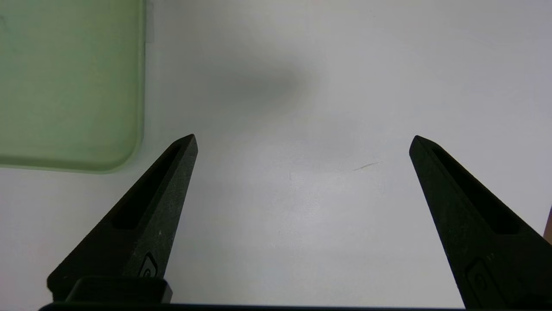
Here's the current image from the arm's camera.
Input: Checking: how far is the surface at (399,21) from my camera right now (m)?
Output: The camera is 0.241 m from the surface at (399,21).
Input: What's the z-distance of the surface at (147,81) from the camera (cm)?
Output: About 23.4 cm from the camera.
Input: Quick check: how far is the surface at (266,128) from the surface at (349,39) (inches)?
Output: That's roughly 4.1 in.
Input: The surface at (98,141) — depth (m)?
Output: The depth is 0.238 m.
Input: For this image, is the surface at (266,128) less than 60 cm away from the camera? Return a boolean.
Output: True
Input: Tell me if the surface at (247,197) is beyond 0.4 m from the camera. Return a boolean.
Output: False
